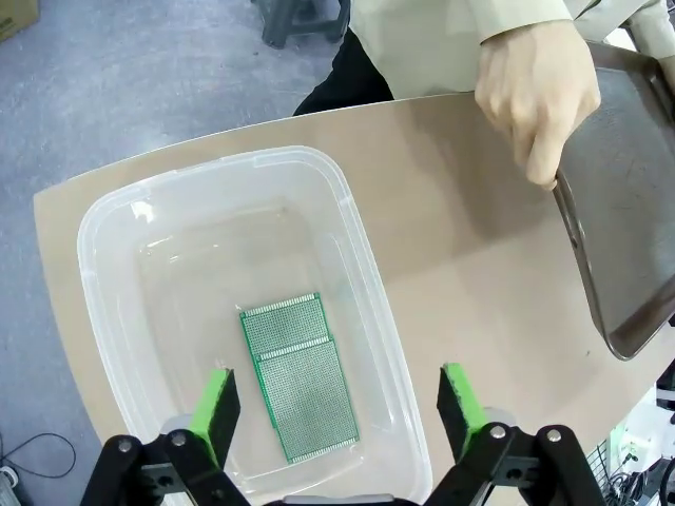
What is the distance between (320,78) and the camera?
1.321 m

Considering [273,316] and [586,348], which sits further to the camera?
[586,348]

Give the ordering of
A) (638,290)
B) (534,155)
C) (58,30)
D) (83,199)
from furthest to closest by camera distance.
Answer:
(58,30)
(83,199)
(638,290)
(534,155)

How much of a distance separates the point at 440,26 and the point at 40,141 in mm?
1354

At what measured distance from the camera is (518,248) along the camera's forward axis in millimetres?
449

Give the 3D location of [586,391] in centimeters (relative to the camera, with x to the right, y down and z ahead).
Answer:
(38.5, 20.8, 47.8)

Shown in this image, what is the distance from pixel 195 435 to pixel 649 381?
81.2 cm

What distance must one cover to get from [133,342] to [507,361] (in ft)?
1.376

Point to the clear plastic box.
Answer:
(359, 242)

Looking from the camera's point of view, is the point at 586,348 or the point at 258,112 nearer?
the point at 586,348

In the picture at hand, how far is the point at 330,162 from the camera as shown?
0.279 metres

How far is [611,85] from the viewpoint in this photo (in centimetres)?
31.7

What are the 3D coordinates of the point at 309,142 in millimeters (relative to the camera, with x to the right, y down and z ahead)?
(-30, -119, 383)

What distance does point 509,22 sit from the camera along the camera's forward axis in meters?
0.206

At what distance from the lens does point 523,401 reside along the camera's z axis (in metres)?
0.437

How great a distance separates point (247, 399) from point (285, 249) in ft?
0.495

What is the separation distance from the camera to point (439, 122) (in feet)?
1.408

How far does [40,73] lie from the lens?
39.90 inches
